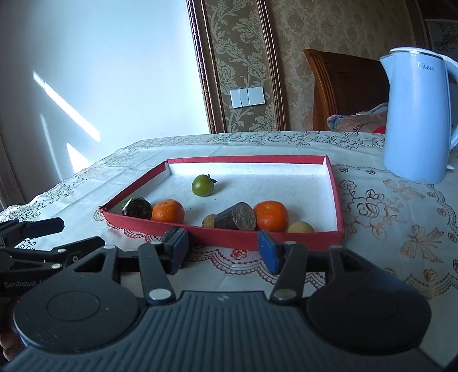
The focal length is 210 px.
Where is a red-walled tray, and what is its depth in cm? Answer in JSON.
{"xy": [217, 233], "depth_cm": 21.5}
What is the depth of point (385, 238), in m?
0.182
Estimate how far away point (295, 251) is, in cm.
8.4
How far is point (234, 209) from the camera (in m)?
0.211
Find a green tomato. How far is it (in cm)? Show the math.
Location: (202, 185)
Edges: (199, 196), (207, 174)
Span in pixels = √((207 - 199)² + (196 - 174)²) = 23 px
True span ≈ 3.6 cm
Depth = focal length × true span / span in pixels = 210 × 3.6 / 23 = 32.9 cm
